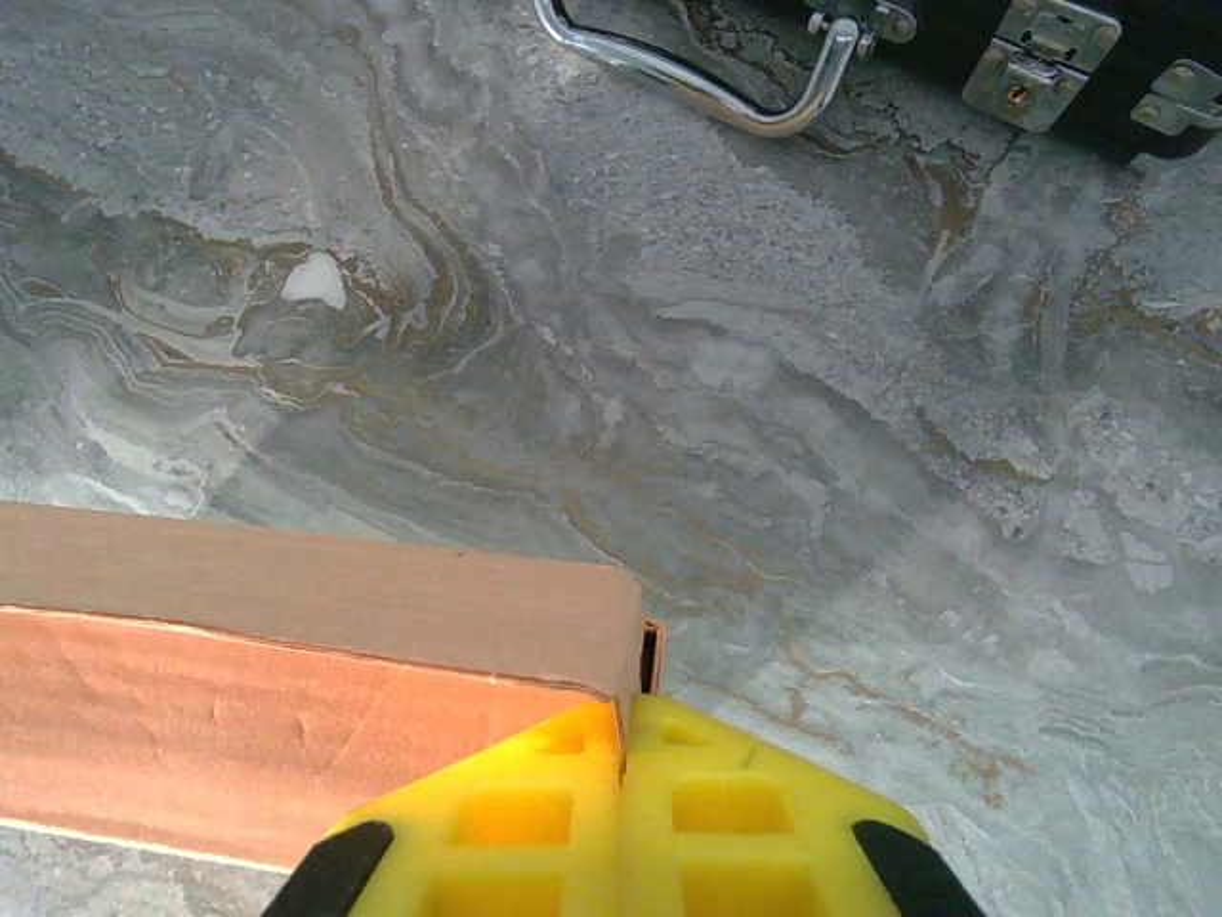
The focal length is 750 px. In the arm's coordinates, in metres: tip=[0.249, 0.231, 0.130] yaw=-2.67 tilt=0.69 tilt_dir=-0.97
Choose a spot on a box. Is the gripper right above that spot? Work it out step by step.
Box: pixel (218, 686)
Spot straight below the gripper: (664, 688)
Offset right in the picture: about -0.059 m
Offset up in the picture: about 0.006 m
Picture right, in the arm's axes = (cos(yaw), sin(yaw)) = (cos(-2.67), sin(-2.67)) = (-0.891, -0.454)
Picture up, in the arm's axes = (-sin(yaw), cos(yaw)) = (0.454, -0.891)
Move = offset right * picture right + offset up * picture up = -0.059 * (-0.891, -0.454) + 0.006 * (0.454, -0.891) = (0.055, 0.021) m
New position = tip + move = (0.249, 0.231) + (0.055, 0.021) = (0.304, 0.252) m
Distance to move = sqrt(0.055^2 + 0.021^2) = 0.059 m
Lined up (within 0.02 m)? 0.059 >= 0.02, so no
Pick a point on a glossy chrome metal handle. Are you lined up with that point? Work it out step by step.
Glossy chrome metal handle: pixel (642, 62)
Spot straight below the gripper: (664, 688)
Offset right in the picture: about -0.001 m
Offset up in the picture: about 0.188 m
Picture right, in the arm's axes = (cos(yaw), sin(yaw)) = (cos(-2.67), sin(-2.67)) = (-0.891, -0.454)
Picture up, in the arm's axes = (-sin(yaw), cos(yaw)) = (0.454, -0.891)
Move = offset right * picture right + offset up * picture up = -0.001 * (-0.891, -0.454) + 0.188 * (0.454, -0.891) = (0.086, -0.167) m
New position = tip + move = (0.249, 0.231) + (0.086, -0.167) = (0.335, 0.064) m
Distance to move = sqrt(0.086^2 + (-0.167)^2) = 0.188 m
Lined up (within 0.02 m)? 0.188 >= 0.02, so no
